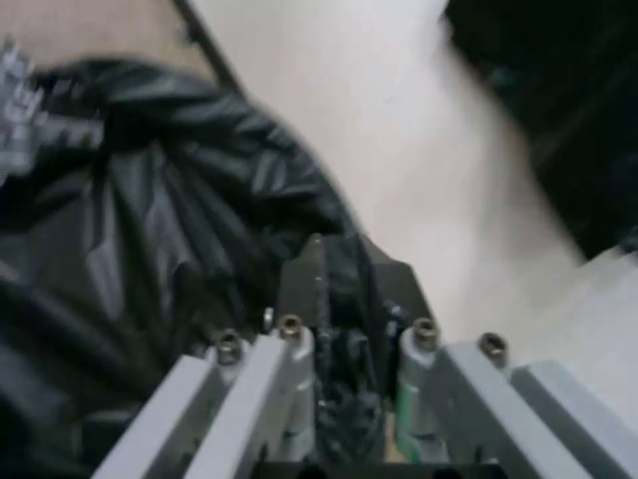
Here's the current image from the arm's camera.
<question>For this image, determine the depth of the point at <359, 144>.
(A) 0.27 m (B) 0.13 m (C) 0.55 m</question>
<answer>C</answer>
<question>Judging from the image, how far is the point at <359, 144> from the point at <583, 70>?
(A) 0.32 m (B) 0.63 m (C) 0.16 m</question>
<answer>A</answer>
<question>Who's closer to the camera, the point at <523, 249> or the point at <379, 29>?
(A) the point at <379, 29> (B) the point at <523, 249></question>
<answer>B</answer>
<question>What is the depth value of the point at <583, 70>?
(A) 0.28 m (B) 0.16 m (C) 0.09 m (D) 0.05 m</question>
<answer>A</answer>
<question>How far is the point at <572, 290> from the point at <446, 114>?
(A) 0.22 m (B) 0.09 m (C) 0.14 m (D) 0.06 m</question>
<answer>A</answer>
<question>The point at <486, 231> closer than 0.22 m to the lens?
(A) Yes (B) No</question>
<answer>B</answer>
